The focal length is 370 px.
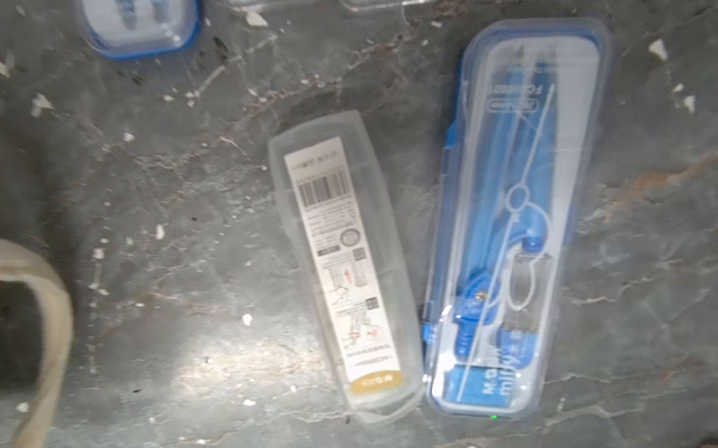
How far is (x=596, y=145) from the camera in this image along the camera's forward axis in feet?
0.613

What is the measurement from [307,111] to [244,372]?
12.9cm

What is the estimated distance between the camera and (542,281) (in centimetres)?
18.0

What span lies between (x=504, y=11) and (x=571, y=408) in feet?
0.583

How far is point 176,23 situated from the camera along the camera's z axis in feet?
0.479

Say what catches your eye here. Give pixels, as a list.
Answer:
- clear case [345, 270]

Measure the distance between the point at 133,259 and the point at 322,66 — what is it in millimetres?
127

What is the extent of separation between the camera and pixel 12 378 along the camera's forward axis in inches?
6.84

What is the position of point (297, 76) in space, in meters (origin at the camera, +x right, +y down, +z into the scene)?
(-0.028, -0.060, 0.167)

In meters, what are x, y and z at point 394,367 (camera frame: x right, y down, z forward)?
(0.015, 0.064, 0.178)

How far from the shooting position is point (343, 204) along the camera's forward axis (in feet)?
0.570

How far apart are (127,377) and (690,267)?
0.281 metres

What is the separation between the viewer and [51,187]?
161mm

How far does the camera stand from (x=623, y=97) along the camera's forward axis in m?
0.184

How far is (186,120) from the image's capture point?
16.4 cm
